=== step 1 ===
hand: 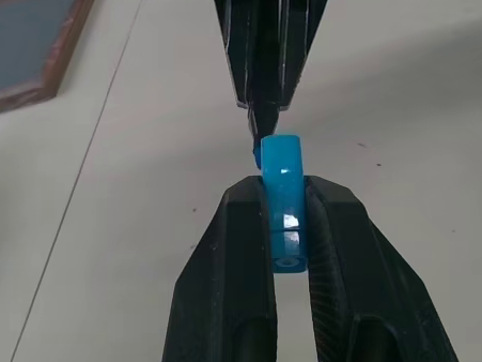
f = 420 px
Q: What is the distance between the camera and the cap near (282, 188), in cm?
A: about 10 cm
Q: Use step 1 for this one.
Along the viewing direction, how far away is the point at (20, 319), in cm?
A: about 25 cm
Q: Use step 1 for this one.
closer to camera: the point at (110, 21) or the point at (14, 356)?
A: the point at (14, 356)
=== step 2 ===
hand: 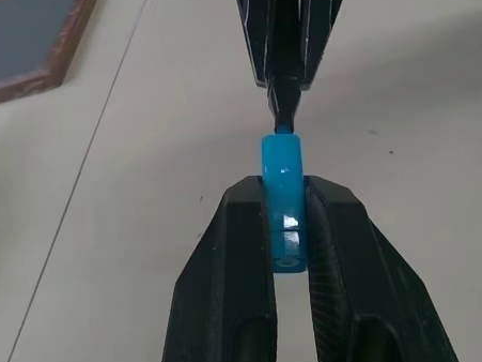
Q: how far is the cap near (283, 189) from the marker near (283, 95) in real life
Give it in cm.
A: about 3 cm
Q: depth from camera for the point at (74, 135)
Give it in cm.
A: about 34 cm
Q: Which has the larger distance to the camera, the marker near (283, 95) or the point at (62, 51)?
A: the point at (62, 51)
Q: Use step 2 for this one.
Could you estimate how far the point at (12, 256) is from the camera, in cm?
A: about 27 cm
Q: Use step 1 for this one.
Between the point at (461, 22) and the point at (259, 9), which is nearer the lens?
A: the point at (259, 9)
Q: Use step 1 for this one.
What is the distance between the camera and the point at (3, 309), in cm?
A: about 26 cm
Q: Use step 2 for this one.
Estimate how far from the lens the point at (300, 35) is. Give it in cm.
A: about 12 cm
